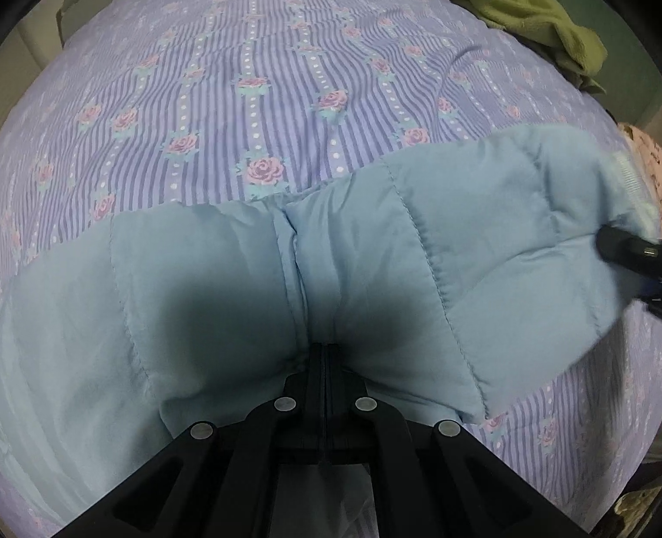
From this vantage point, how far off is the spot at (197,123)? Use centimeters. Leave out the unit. 11.3
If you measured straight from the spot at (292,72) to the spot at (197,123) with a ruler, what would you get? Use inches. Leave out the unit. 2.6
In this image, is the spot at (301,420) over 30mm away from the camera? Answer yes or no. Yes
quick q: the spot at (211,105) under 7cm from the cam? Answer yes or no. No
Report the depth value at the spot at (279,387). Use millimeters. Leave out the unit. 90
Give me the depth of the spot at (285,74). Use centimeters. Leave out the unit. 13.0
